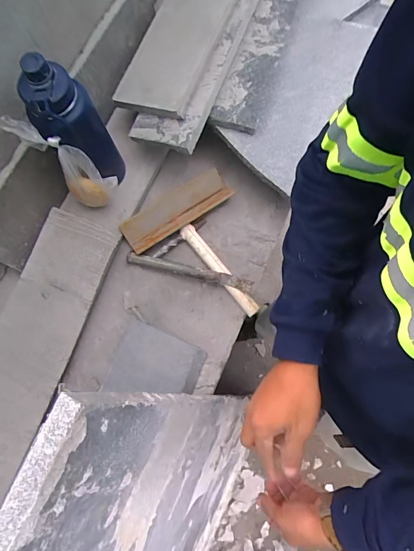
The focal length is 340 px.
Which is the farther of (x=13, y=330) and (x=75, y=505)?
(x=13, y=330)

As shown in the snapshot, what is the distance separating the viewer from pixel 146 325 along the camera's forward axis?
0.592 metres

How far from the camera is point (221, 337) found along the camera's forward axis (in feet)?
2.019

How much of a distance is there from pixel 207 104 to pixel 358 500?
23.58 inches

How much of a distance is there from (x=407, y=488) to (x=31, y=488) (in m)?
0.373

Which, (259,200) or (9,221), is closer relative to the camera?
(9,221)

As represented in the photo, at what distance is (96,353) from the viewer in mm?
605

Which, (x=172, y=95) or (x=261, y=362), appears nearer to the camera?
(x=172, y=95)

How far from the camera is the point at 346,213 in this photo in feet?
1.144

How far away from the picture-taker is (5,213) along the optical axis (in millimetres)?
534

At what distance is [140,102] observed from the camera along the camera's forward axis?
1.864 feet

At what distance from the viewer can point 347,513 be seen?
0.388m

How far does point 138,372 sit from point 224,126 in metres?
0.453

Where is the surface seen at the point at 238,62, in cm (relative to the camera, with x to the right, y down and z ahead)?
(5.5, -37.7, 59.8)

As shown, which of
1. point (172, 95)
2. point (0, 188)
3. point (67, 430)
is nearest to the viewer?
point (67, 430)

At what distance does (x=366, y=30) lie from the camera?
0.639 metres

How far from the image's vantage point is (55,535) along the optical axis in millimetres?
232

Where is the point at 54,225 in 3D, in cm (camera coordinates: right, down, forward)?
(-27.1, -8.8, 60.2)

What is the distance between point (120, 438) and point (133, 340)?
310mm

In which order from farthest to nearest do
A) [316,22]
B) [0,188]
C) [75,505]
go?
1. [316,22]
2. [0,188]
3. [75,505]

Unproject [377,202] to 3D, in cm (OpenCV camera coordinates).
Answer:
(17.5, -7.5, 34.9)

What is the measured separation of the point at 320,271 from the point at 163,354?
327 millimetres

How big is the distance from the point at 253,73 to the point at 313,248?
41.2 centimetres
